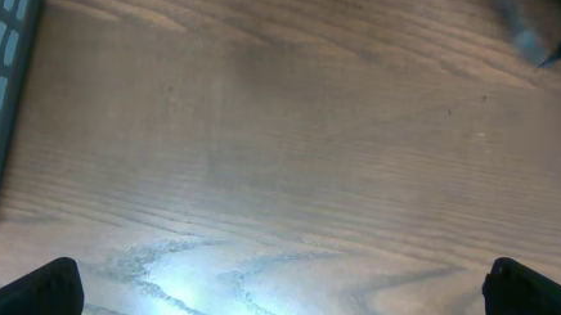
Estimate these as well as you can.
**Question:** the depth at the surface at column 283, row 45?
**Answer:** 386 millimetres

**Question:** Calculate the distance from the surface at column 134, row 39 to the surface at column 122, row 289.
**Answer:** 224 millimetres

**Question:** How far does the surface at column 134, row 39 lie from the point of view of this shot?
**Answer:** 374 millimetres

**Question:** Guess how far the surface at column 264, row 122 is from the lens.
**Answer:** 384 millimetres

